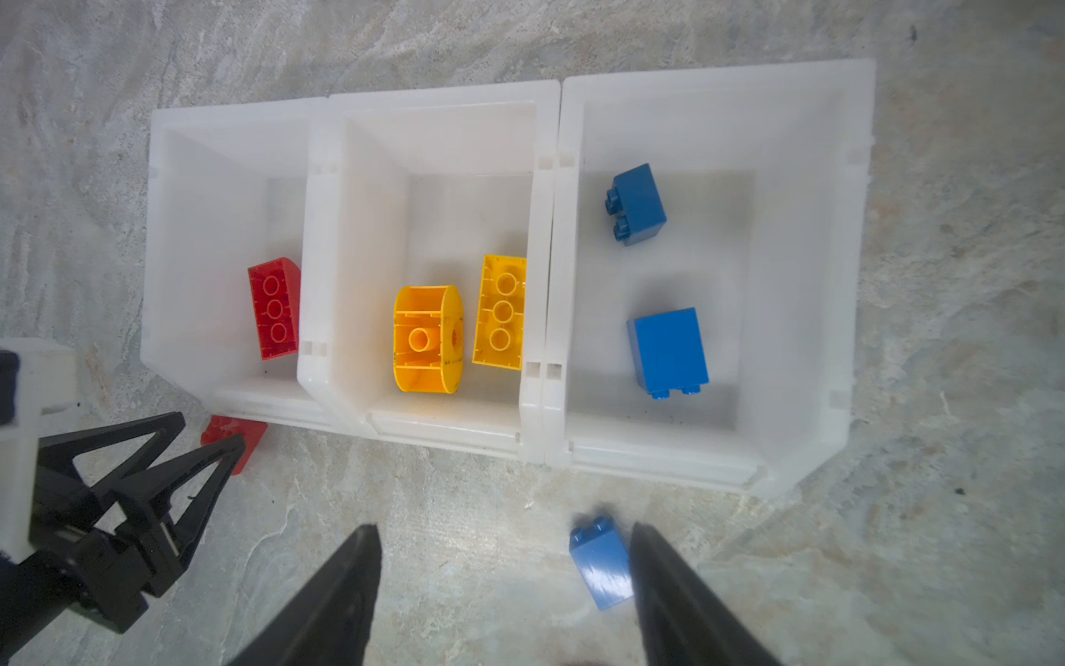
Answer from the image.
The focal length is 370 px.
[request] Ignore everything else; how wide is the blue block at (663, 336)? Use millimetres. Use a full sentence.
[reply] Measured across, the blue block at (663, 336) comes to 35 mm.
